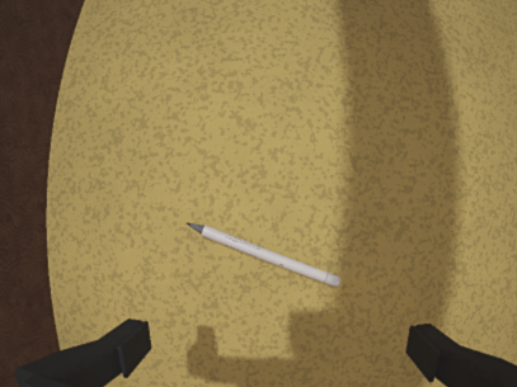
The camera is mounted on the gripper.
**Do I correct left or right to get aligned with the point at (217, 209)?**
Left

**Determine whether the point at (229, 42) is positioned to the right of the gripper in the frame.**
No

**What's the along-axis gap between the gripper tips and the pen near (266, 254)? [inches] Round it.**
~3 inches

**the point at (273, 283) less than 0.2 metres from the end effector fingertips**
Yes

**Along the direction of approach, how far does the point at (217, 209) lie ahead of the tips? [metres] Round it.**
~0.09 metres

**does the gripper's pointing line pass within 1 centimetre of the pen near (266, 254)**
No

